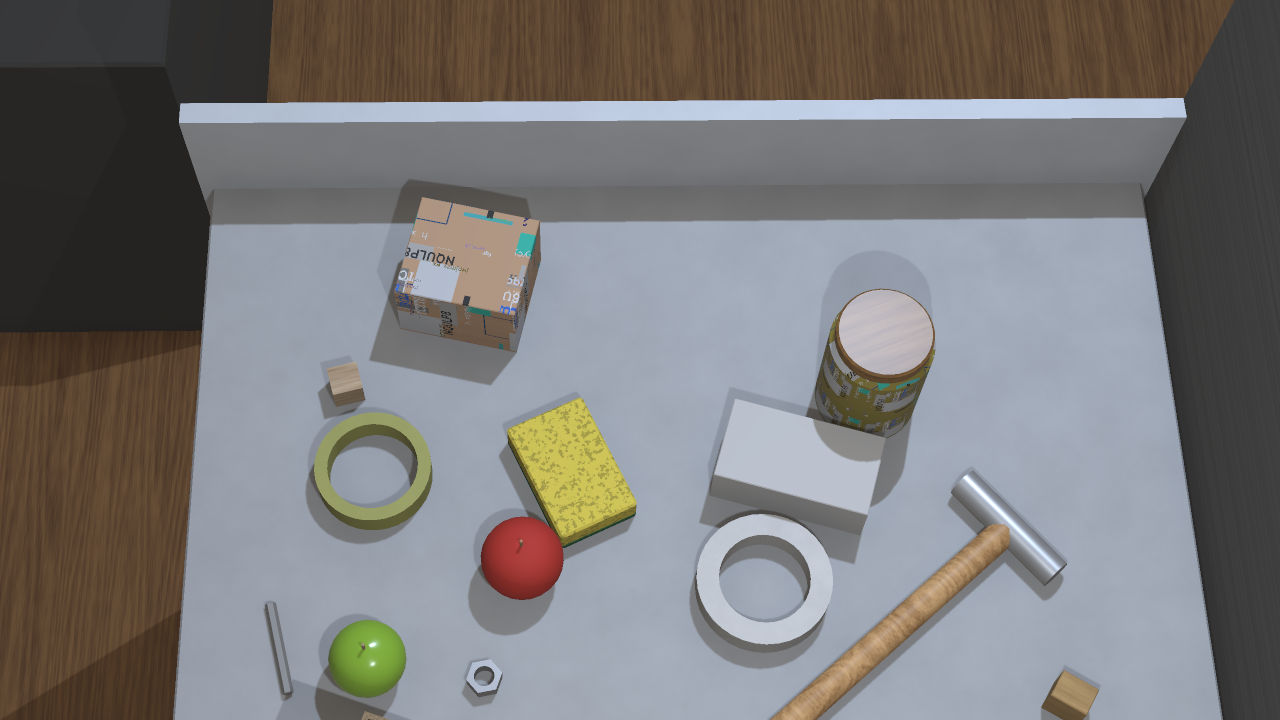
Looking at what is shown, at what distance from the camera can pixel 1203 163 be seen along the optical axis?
1695 millimetres

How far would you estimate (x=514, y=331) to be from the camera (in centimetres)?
170.7

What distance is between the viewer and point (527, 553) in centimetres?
160.2

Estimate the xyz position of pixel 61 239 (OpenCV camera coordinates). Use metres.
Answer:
(-0.733, -0.153, 2.518)

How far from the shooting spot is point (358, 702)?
1.61 metres

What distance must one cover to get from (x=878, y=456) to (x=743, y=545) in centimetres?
13.5

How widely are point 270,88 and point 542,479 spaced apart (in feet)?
4.75

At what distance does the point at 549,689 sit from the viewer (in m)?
1.62

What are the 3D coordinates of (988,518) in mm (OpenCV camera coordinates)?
(293, 133, 1670)

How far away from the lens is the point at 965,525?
1.69 m

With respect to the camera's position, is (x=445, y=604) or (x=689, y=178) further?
(x=689, y=178)

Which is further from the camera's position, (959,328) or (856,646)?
(959,328)

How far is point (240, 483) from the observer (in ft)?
5.53

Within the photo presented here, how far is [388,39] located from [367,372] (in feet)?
4.43

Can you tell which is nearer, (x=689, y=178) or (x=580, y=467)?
(x=580, y=467)

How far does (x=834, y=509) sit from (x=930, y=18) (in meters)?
1.55

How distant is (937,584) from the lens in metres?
1.64
